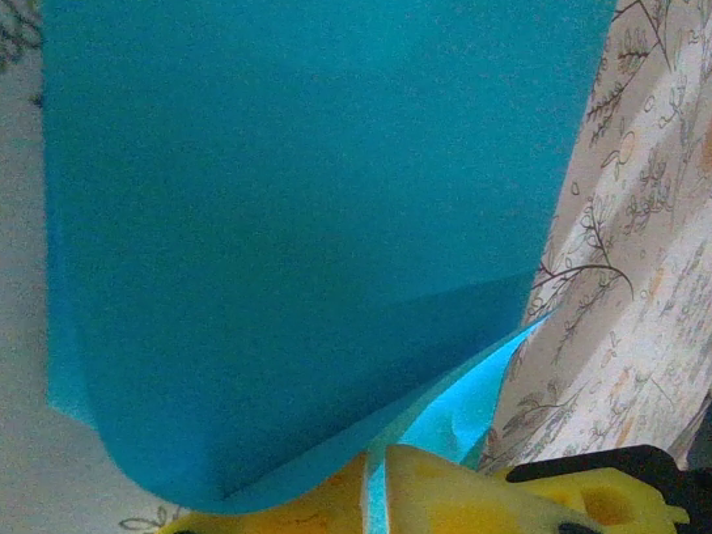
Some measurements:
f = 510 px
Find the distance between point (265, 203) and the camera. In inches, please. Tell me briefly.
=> Point (265, 203) has a depth from the camera of 2.4in.
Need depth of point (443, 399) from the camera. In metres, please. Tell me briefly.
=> Looking through the camera, point (443, 399) is about 0.103m away.
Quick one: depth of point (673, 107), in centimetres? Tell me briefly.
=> The distance from the camera to point (673, 107) is 15.0cm.
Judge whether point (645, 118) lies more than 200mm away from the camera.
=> no
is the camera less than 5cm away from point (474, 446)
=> no
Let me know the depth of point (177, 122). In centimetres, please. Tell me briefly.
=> In camera coordinates, point (177, 122) has a depth of 5.1cm.
